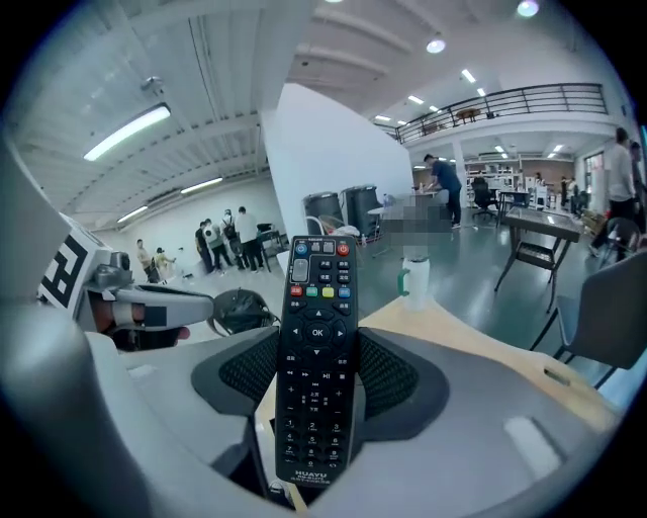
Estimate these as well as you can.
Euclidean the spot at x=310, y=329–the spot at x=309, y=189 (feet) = 9
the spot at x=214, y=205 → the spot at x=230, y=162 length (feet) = 5
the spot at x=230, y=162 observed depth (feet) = 10
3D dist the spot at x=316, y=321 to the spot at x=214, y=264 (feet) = 18
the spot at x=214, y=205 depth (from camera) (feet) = 13
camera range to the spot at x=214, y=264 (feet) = 14
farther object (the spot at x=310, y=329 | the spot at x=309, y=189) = spot at x=309, y=189
